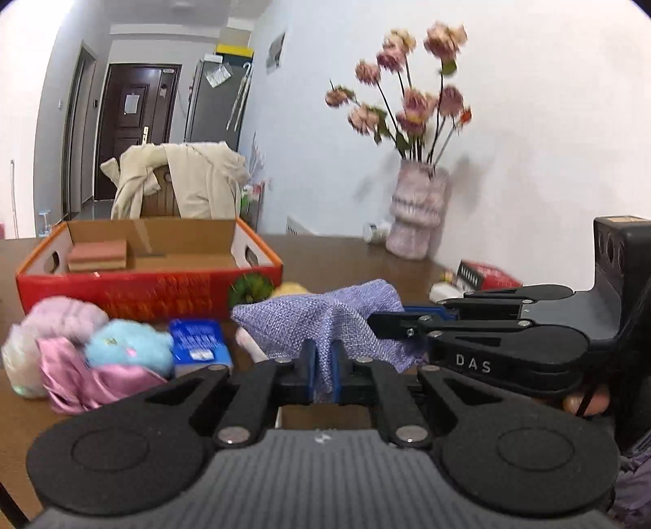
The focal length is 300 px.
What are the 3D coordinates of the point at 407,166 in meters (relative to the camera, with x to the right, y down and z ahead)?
(0.197, -0.250, 0.675)

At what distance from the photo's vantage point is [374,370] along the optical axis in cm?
9.6

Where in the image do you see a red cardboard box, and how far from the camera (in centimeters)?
[150, 285], 28.4 centimeters

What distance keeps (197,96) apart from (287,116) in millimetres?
1435

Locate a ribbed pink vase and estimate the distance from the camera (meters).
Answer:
(419,211), 0.686 meters

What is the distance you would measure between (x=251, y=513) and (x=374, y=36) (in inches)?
51.65

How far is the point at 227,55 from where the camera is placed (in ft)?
7.832

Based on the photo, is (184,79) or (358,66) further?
(184,79)

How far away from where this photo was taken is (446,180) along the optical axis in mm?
674

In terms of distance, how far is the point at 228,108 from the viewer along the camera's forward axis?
8.479 ft

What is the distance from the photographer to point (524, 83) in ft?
1.542

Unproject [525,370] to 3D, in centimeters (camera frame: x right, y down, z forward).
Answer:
(8.9, 4.4, 10.8)

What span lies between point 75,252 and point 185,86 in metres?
4.466

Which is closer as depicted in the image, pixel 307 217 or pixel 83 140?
pixel 307 217

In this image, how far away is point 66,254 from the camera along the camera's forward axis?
1.154 feet

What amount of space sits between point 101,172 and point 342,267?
453.6cm

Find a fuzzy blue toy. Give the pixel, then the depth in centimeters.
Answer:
(126, 342), 22.0 centimeters

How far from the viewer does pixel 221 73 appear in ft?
7.789

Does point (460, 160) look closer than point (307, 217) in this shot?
Yes

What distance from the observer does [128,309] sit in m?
0.280

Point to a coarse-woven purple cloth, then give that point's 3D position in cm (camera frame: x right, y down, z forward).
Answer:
[325,317], at (0.0, 2.4, 15.4)
